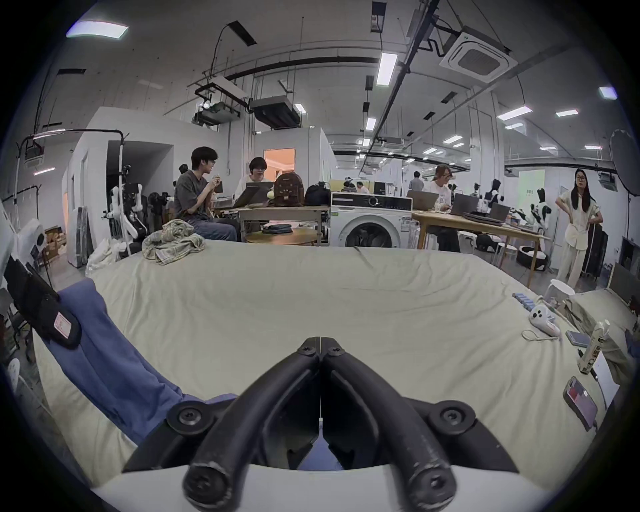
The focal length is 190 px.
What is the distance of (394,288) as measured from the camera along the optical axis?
52.3 cm

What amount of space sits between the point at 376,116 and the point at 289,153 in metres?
3.675

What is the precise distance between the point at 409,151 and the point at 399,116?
5.029 feet

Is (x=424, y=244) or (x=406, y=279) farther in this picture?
(x=424, y=244)

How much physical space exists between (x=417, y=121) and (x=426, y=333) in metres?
8.664

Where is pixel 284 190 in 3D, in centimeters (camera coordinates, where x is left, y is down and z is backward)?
(26.3, -49.0, -134.7)

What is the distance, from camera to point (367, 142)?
6.702m

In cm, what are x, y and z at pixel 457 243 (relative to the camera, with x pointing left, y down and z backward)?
(-149.8, -13.7, -171.5)

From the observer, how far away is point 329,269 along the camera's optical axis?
663mm

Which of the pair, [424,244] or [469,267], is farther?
[424,244]

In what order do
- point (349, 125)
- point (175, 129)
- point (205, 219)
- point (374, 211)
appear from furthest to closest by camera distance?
point (349, 125), point (175, 129), point (205, 219), point (374, 211)

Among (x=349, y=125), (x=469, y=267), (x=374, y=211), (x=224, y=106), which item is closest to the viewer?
(x=469, y=267)

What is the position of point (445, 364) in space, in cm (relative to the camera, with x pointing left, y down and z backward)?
(-22.1, 19.1, -24.9)

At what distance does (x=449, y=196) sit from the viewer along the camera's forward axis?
6.149 feet

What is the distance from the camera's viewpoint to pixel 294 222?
2.305 meters

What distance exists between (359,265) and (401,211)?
756mm

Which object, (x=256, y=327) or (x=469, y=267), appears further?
(x=469, y=267)

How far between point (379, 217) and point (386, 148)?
285.66 inches

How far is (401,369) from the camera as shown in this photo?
25.7cm

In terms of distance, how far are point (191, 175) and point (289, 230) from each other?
1120 mm

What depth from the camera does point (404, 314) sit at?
0.403m

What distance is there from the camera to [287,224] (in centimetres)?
208.6

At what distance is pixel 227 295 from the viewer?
46.3 cm
